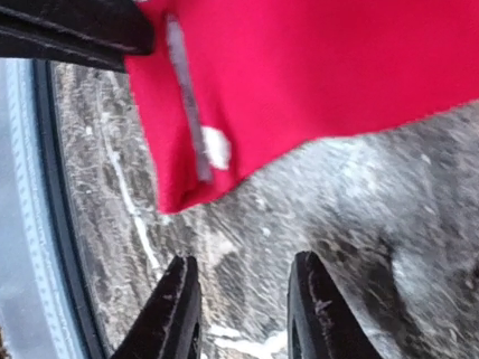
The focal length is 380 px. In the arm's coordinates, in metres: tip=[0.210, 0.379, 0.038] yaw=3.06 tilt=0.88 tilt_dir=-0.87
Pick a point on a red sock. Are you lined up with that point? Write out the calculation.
Red sock: pixel (364, 1)
Going straight down, the gripper lands at: (314, 244)
Error right in the image ≈ 0.018 m
Error up in the image ≈ 0.062 m
Image right, in the arm's axes = (cos(yaw), sin(yaw)) = (cos(3.06), sin(3.06)) = (-0.997, 0.082)
Image up, in the arm's axes = (-sin(yaw), cos(yaw)) = (-0.082, -0.997)
Move = error right * image right + error up * image up = 0.018 * (-0.997, 0.082) + 0.062 * (-0.082, -0.997) = (-0.023, -0.060) m
Target = tip + move = (0.210, 0.379) + (-0.023, -0.060) = (0.187, 0.319) m
Length of the move = sqrt((-0.023)^2 + (-0.060)^2) = 0.064 m
Lined up (within 0.02 m)? 0.064 >= 0.02, so no
